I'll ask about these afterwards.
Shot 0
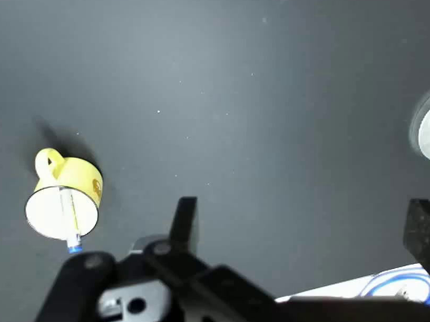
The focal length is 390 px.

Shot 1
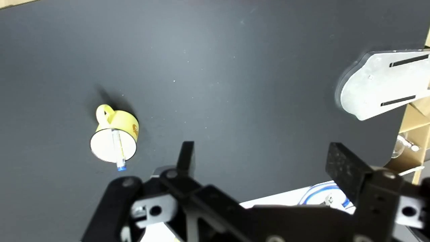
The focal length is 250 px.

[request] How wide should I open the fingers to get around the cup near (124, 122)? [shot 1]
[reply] 86 millimeters
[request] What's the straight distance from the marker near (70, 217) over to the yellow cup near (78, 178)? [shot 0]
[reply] 56 millimeters
